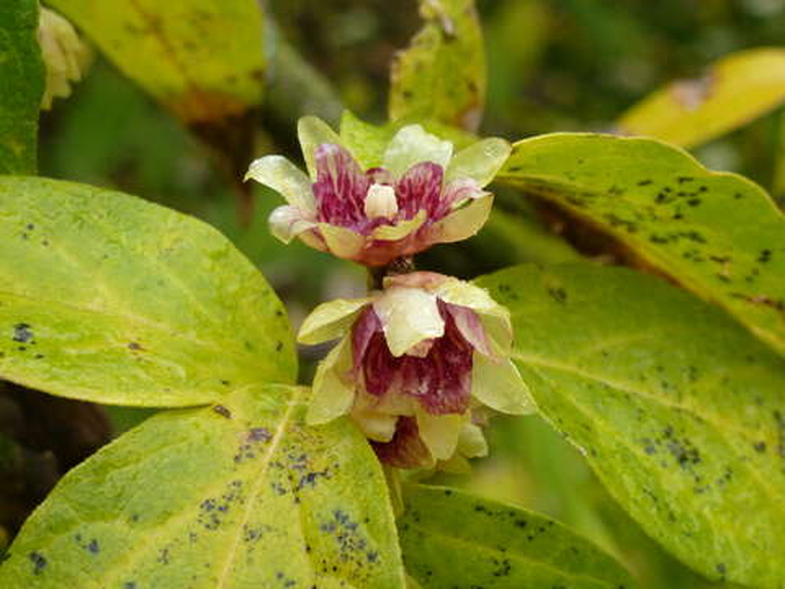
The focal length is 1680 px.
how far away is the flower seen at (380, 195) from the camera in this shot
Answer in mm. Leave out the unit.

158

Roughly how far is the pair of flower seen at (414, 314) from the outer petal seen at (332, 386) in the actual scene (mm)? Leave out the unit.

12

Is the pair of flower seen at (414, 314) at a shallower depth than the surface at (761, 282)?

Yep.

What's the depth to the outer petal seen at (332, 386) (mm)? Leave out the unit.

158

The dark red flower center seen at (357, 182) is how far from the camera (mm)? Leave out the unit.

162

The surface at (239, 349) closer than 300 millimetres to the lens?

Yep.

